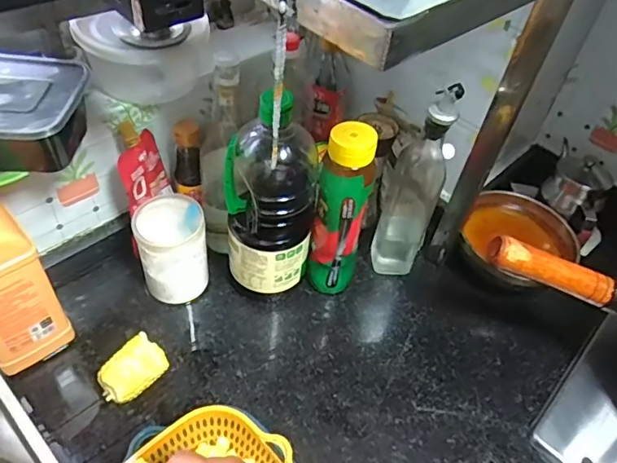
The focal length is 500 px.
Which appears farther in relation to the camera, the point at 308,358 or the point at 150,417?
the point at 308,358

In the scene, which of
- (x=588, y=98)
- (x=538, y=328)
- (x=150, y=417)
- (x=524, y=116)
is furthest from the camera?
(x=524, y=116)

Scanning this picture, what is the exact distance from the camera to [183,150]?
651 millimetres

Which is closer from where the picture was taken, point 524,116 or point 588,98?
point 588,98

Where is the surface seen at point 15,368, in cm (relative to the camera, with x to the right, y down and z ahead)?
(-33.8, 15.7, 57.0)

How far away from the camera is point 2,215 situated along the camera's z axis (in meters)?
0.493

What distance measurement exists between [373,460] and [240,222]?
0.312 meters

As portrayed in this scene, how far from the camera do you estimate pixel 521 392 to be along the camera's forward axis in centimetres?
62.4

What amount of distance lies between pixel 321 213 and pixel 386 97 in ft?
0.925

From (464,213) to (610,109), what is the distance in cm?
35.7

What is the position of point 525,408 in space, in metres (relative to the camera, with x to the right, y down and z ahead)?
(0.266, 0.217, 0.607)

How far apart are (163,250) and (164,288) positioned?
0.068m

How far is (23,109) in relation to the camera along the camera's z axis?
452mm

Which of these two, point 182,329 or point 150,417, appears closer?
point 150,417

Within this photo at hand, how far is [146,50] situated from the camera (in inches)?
21.99

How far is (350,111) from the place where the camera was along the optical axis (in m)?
0.835

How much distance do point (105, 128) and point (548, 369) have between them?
0.639 m

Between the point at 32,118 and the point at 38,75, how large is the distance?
2.95 inches

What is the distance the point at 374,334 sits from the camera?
0.661 m

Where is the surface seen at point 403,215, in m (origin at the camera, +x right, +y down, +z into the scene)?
(0.137, -0.023, 0.715)

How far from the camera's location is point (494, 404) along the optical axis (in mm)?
610

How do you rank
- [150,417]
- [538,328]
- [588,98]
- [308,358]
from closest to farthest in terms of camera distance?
[150,417]
[308,358]
[538,328]
[588,98]

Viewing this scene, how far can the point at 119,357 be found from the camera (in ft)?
1.796
